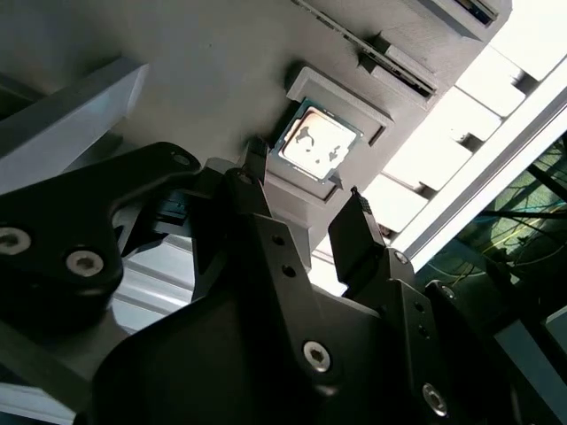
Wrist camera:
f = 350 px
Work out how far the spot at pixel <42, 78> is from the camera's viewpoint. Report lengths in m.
The spot at pixel <42, 78> sits about 0.182 m away.
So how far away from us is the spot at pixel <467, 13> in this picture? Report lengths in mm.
Looks like 144 mm.
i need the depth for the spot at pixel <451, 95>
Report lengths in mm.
About 195 mm.
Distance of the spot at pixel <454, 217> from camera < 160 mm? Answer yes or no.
no
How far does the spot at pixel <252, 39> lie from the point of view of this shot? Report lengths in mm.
It's 172 mm away.
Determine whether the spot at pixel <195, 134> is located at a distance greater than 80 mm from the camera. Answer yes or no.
yes
